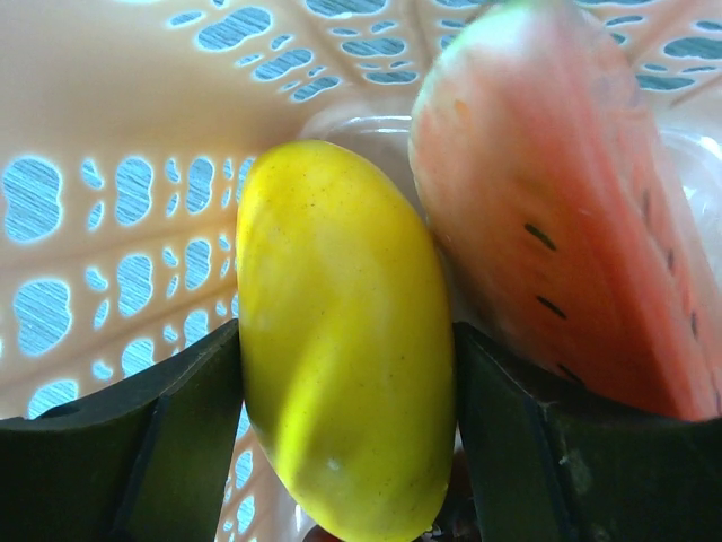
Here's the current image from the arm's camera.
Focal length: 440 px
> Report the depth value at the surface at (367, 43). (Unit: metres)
0.097m.
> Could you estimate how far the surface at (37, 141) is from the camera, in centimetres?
7.4cm.
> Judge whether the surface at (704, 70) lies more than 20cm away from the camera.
No.
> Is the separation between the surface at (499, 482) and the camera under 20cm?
Yes.
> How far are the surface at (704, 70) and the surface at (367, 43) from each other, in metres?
0.072m.
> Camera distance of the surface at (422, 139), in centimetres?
10.6cm.
